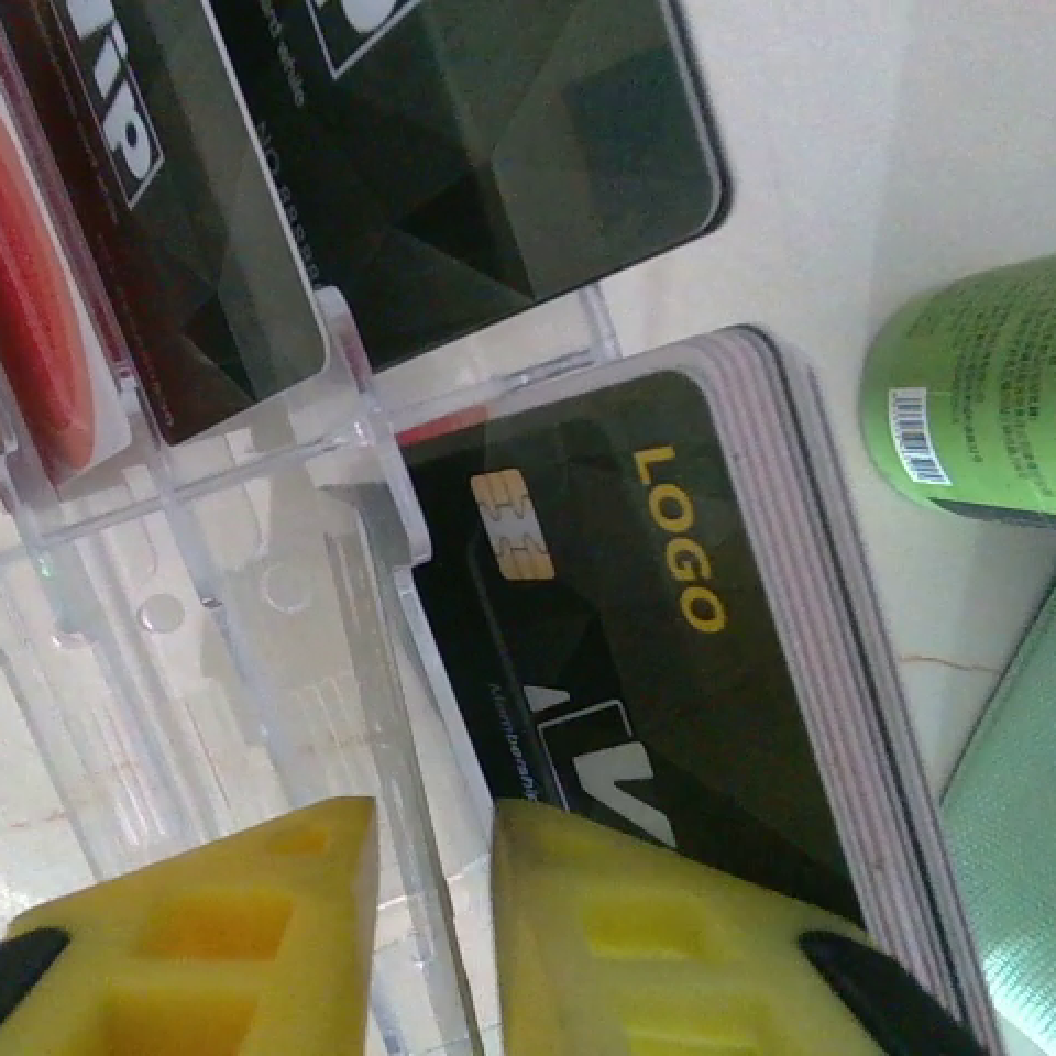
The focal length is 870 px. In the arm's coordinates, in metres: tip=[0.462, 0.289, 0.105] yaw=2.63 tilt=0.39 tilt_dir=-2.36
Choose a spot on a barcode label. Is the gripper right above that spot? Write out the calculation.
Barcode label: pixel (918, 436)
Where the gripper would land: (390, 655)
Error right in the picture ≈ 0.096 m
Error up in the picture ≈ 0.045 m
Picture right, in the arm's axes = (cos(yaw), sin(yaw)) = (cos(2.63), sin(2.63)) = (-0.872, 0.490)
Picture up, in the arm's axes = (-sin(yaw), cos(yaw)) = (-0.490, -0.872)
Move = error right × picture right + error up × picture up = 0.096 × (-0.872, 0.490) + 0.045 × (-0.490, -0.872) = (-0.106, 0.008) m
Goal = tip + move = (0.462, 0.289) + (-0.106, 0.008) = (0.356, 0.297) m
Length of the move = √((-0.106)² + 0.008²) = 0.106 m
Lined up (within 0.02 m)? 0.106 ≥ 0.02, so no
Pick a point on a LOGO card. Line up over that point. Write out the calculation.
LOGO card: pixel (672, 636)
Where the gripper would land: (390, 655)
Error right in the picture ≈ 0.017 m
Error up in the picture ≈ 0.027 m
Picture right, in the arm's axes = (cos(yaw), sin(yaw)) = (cos(2.63), sin(2.63)) = (-0.872, 0.490)
Picture up, in the arm's axes = (-sin(yaw), cos(yaw)) = (-0.490, -0.872)
Move = error right × picture right + error up × picture up = 0.017 × (-0.872, 0.490) + 0.027 × (-0.490, -0.872) = (-0.028, -0.015) m
Goal = tip + move = (0.462, 0.289) + (-0.028, -0.015) = (0.434, 0.274) m
Length of the move = √((-0.028)² + (-0.015)²) = 0.032 m
Lined up before moving (within 0.02 m)? 0.032 ≥ 0.02, so no
